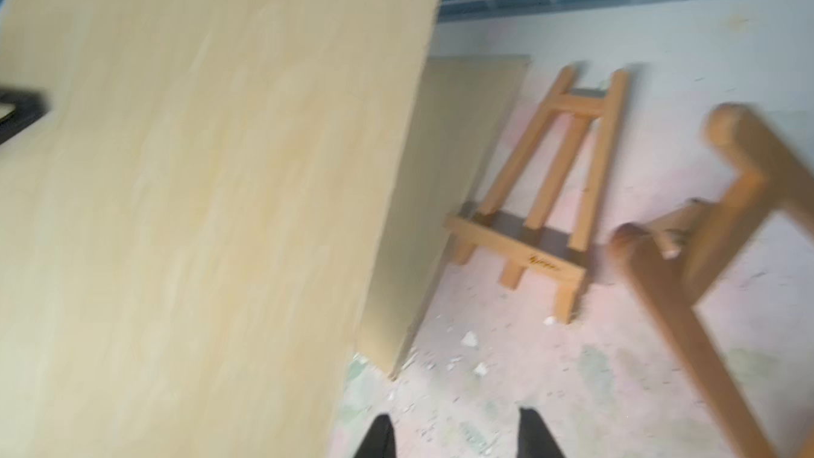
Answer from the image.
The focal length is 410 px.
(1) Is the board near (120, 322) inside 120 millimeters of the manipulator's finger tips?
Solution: Nope.
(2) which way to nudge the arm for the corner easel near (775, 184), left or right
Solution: Right.
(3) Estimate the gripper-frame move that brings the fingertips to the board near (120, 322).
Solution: Left by 0.226 meters, then down by 0.109 meters, then forward by 0.149 meters.
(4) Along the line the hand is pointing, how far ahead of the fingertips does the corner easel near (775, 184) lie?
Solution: Roughly 0.110 meters.
